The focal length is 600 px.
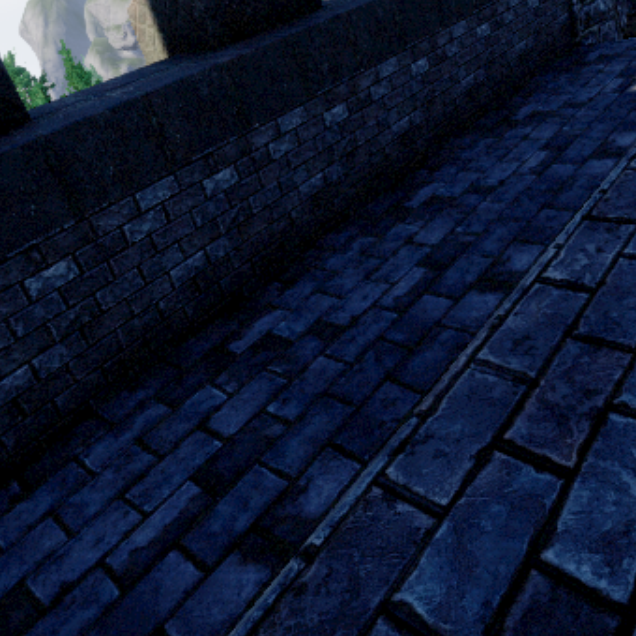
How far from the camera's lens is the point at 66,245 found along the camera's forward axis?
3.63 meters

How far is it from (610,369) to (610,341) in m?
0.12

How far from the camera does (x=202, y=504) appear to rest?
10.4ft

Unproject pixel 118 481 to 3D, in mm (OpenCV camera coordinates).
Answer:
(-1047, 825, 3432)

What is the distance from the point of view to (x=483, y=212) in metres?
4.74

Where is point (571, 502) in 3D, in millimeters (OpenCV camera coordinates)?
(564, 392, 1397)

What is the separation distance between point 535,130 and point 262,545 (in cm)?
487

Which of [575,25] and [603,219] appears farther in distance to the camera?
[575,25]

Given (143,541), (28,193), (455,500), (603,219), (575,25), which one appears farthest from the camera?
(575,25)

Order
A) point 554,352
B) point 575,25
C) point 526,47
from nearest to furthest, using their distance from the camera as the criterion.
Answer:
point 554,352, point 526,47, point 575,25

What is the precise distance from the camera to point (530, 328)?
188 centimetres

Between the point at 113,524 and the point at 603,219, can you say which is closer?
the point at 603,219

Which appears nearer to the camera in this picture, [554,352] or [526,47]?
[554,352]

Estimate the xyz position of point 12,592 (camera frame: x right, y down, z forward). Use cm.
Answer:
(-140, 122, 310)

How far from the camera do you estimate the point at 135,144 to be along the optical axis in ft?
12.3

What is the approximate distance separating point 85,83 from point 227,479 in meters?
43.9

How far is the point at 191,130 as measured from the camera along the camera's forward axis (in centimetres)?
400

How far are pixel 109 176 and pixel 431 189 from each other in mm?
2904

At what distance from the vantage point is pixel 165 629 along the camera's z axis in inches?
106

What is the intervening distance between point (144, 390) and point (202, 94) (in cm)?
202

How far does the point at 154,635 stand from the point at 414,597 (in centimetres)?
172

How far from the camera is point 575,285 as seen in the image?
78.4 inches

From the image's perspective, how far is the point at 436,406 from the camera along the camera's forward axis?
1738 millimetres
